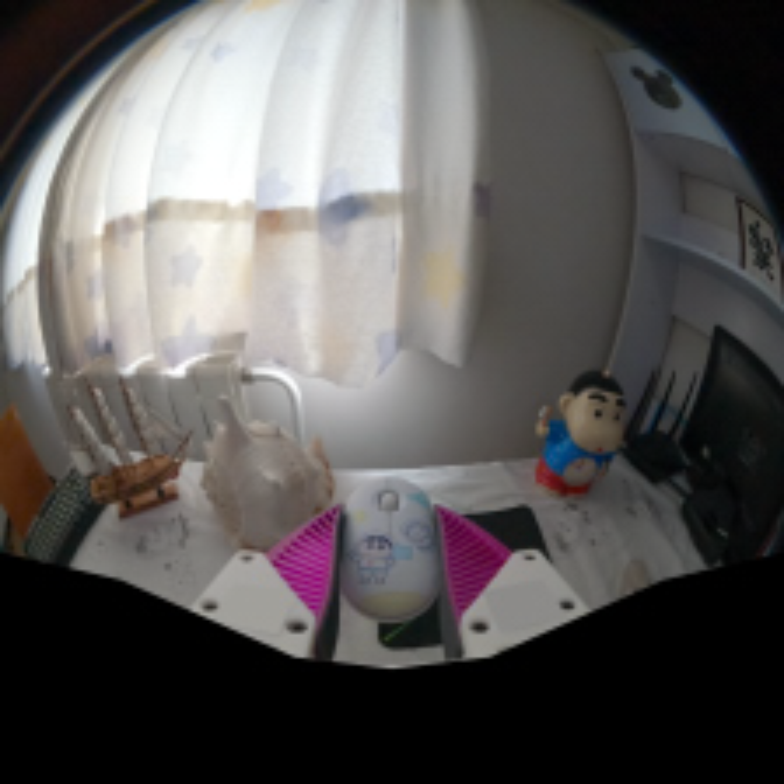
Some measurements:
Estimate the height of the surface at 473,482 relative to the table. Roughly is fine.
0cm
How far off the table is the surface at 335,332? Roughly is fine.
20cm
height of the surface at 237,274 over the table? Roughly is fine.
29cm
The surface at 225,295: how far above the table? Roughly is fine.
24cm
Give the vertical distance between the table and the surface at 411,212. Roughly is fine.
42cm
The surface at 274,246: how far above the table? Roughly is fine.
34cm
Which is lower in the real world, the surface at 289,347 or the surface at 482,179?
the surface at 289,347
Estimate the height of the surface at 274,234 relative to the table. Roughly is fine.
37cm
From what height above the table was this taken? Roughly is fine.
37cm
